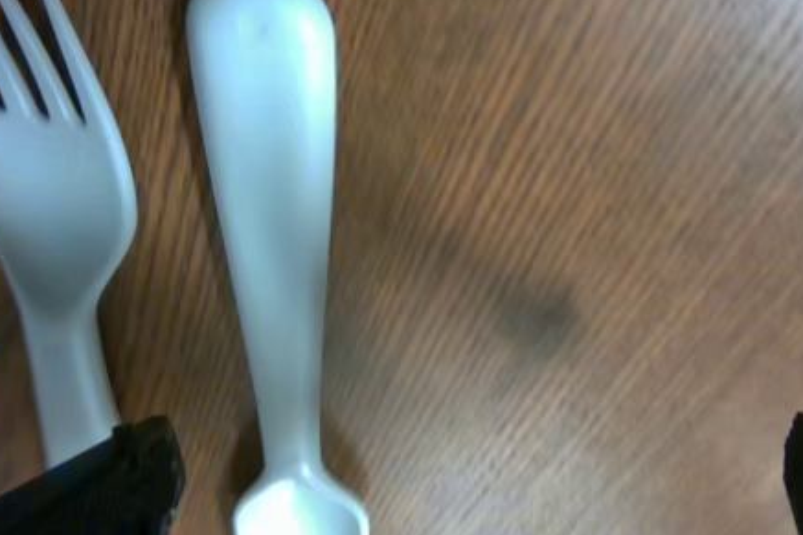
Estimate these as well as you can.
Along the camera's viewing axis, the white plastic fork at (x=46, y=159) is 4 inches out.
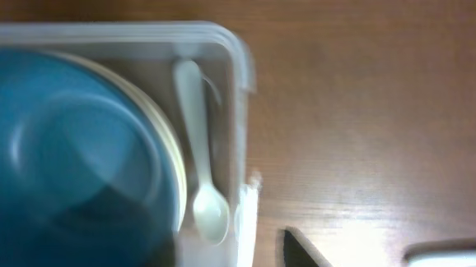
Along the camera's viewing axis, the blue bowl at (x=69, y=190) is 9 inches out.
